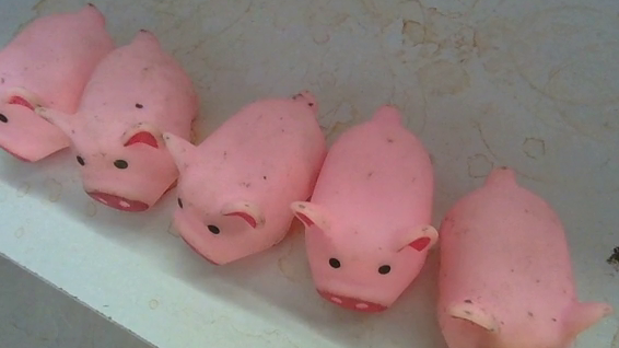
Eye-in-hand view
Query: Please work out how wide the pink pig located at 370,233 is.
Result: 0.031 meters
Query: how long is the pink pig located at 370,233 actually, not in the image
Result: 0.044 meters
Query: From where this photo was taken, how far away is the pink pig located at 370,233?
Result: 0.095 meters
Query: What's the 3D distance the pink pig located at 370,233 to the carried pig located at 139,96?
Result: 0.073 meters
